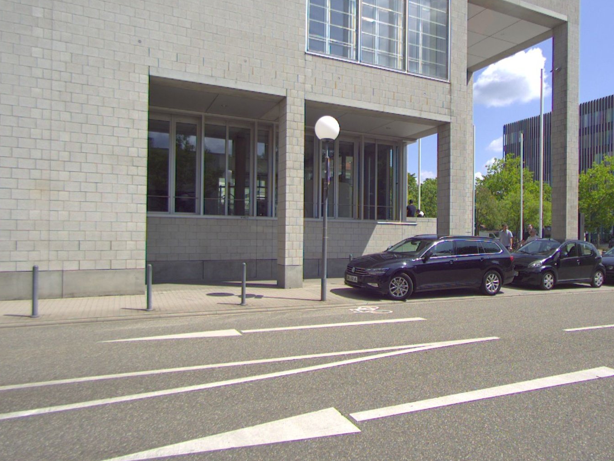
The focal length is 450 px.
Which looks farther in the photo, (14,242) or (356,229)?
(356,229)

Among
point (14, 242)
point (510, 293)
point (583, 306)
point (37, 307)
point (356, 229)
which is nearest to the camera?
point (37, 307)

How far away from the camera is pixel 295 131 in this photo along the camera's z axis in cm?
1167

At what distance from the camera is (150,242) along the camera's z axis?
506 inches

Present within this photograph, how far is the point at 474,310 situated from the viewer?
27.1 ft

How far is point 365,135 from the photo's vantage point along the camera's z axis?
16.0 metres

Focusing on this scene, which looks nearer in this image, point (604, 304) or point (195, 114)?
point (604, 304)

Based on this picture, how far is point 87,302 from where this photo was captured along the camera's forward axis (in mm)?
8578

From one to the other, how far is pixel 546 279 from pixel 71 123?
41.5ft

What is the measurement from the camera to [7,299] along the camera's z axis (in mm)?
8678

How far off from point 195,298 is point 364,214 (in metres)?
8.23

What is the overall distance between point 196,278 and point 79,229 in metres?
3.20

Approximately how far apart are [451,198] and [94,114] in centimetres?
992

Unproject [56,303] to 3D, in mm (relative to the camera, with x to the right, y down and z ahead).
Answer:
(-4452, 1246, 8350)

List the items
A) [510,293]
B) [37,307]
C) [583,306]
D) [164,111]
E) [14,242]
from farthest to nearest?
[164,111], [510,293], [14,242], [583,306], [37,307]

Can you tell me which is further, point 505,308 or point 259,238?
point 259,238

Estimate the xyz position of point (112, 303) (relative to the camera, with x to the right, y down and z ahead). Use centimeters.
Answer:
(-355, 129, 852)

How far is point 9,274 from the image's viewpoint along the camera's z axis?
30.8 ft

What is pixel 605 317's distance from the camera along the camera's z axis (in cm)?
763

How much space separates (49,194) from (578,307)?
11.1 meters

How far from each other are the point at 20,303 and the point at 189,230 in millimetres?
5270

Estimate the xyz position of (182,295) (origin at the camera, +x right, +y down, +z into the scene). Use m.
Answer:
(-2.54, 1.28, 9.43)

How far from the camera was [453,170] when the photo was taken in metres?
13.7
